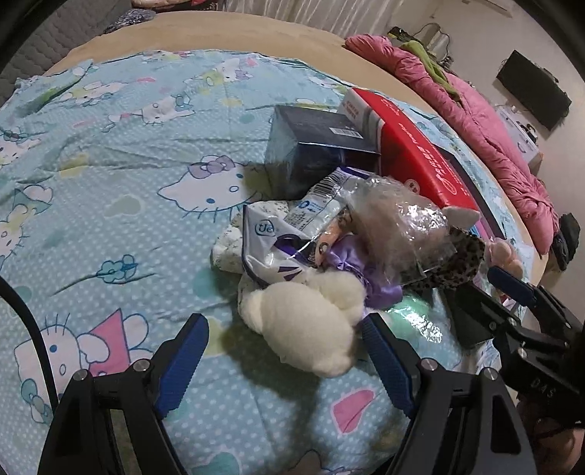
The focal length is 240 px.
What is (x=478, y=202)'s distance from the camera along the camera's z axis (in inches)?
13.43

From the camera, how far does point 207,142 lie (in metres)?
0.217

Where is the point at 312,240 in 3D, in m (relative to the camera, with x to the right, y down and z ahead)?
(0.011, 0.002, 0.134)

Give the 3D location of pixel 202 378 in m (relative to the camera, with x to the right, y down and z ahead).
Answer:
(-0.050, 0.078, 0.108)

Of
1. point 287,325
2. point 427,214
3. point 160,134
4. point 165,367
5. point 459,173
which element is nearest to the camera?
point 165,367

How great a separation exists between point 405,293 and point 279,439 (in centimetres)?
12.8

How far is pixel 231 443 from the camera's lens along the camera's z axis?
0.291 ft

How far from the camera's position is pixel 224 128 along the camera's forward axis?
0.786 feet

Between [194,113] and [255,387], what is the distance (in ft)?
0.930

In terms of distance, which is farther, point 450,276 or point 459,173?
point 459,173

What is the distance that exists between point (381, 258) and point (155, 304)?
0.135 m

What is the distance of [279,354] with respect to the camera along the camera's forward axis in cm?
10.3

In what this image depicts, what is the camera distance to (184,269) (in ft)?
0.457

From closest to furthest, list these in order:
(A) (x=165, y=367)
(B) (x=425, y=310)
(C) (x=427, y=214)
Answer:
(A) (x=165, y=367) < (C) (x=427, y=214) < (B) (x=425, y=310)

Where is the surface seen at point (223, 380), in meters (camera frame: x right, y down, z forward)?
(-0.039, 0.080, 0.111)

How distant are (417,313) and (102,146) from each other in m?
0.314

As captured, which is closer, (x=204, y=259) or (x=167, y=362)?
(x=167, y=362)

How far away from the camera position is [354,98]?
21.4 cm

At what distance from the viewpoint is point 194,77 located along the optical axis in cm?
29.0

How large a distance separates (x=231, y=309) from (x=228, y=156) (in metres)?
0.150

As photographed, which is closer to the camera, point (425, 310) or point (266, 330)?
point (266, 330)

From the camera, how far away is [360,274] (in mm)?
126
